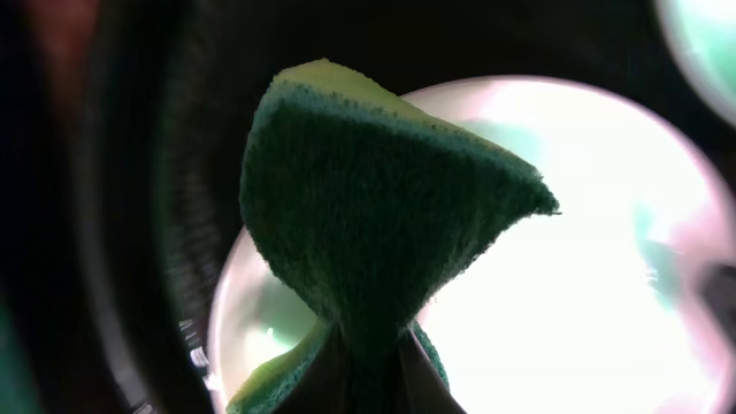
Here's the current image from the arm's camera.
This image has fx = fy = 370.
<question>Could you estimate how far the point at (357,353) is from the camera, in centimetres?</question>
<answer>8.2 cm.</answer>
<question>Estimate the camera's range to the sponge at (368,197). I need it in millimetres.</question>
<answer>82 mm.</answer>
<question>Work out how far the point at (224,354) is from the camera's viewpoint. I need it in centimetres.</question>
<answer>14.0 cm.</answer>
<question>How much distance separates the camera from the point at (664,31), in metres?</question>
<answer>0.119 m.</answer>
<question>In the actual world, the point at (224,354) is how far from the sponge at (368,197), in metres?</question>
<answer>0.099 m.</answer>
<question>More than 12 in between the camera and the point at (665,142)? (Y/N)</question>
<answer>N.</answer>
